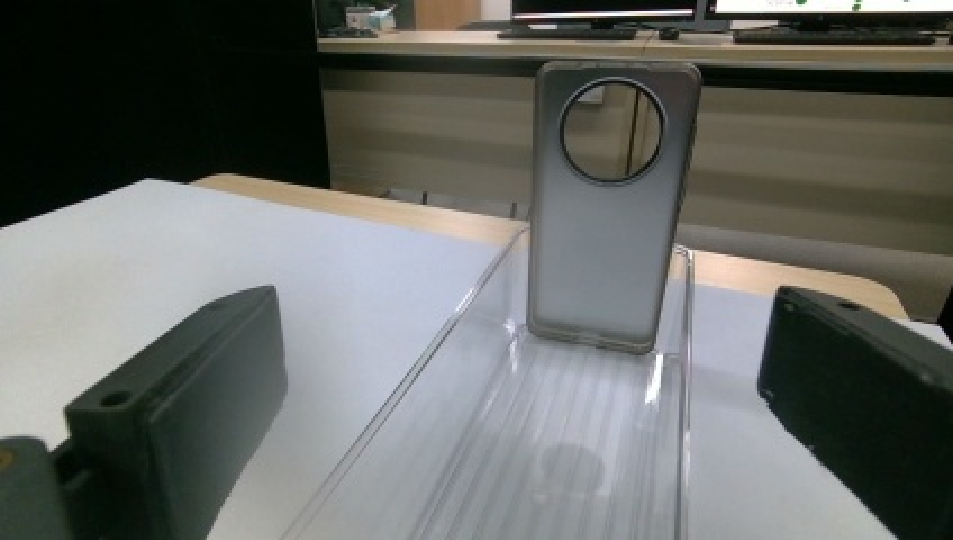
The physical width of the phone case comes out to 8.0 centimeters.
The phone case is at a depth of 26.6 centimeters.
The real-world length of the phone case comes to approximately 16.3 centimeters.
